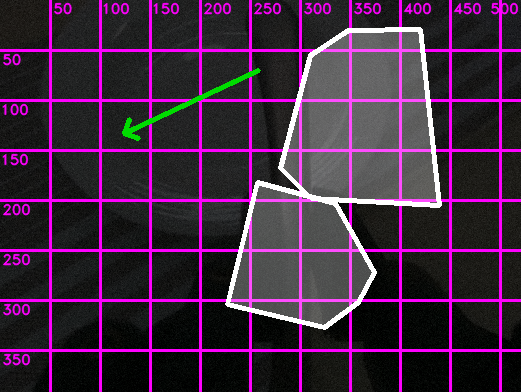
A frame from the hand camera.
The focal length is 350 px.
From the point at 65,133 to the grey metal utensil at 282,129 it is 15.5 centimeters.
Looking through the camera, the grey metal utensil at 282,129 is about 9.8 centimeters away.
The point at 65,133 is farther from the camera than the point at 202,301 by 13.5 centimeters.
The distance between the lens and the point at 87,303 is 19.5 centimeters.
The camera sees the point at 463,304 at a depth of 20.0 centimeters.
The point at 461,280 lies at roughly 20.5 centimeters from the camera.
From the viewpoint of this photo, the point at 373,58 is 22.5 centimeters away.
